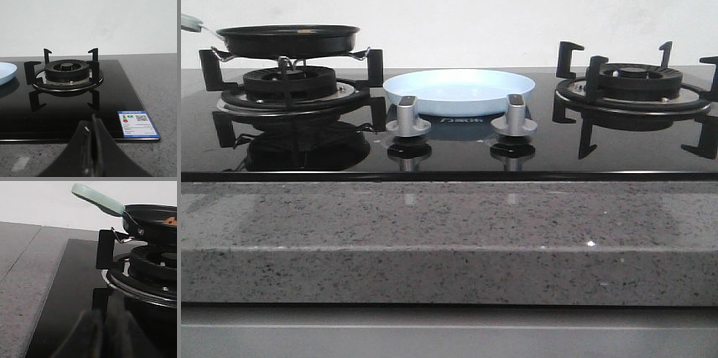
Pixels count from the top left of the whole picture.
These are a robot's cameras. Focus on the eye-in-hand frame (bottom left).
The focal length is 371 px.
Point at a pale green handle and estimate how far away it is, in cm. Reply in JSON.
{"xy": [98, 198], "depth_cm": 38.4}
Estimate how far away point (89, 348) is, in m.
0.095
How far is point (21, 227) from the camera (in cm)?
71.4
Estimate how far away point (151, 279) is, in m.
0.439
